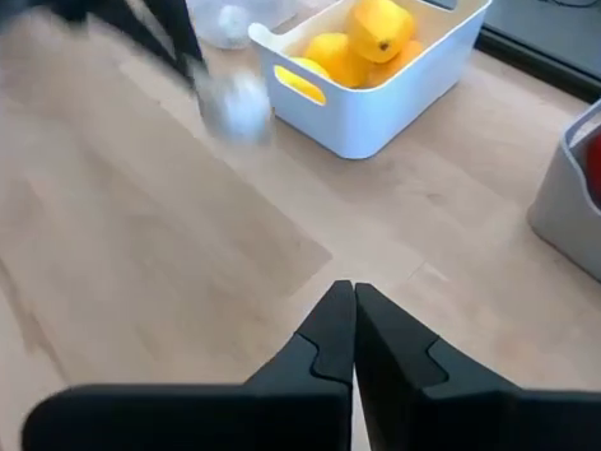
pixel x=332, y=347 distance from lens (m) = 0.069
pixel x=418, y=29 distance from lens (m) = 0.436
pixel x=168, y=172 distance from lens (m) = 0.375
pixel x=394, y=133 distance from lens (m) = 0.368
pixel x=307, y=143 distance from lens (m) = 0.385
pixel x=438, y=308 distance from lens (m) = 0.283
